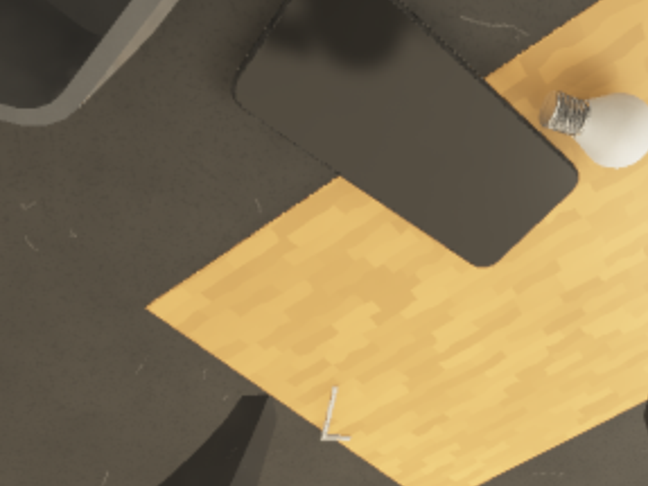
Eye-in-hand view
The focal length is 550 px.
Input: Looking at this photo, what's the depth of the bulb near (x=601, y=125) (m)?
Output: about 0.222 m
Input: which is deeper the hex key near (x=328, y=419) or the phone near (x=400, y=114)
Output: the hex key
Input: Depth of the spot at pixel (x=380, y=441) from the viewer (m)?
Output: about 0.386 m
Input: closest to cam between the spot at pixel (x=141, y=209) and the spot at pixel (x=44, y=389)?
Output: the spot at pixel (x=141, y=209)
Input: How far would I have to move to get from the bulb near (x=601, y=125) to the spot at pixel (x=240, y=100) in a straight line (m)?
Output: about 0.154 m
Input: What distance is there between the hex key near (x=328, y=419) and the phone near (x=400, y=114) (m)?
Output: about 0.214 m
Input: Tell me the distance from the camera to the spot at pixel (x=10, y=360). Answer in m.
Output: about 0.344 m
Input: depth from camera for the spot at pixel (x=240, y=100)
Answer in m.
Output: about 0.248 m
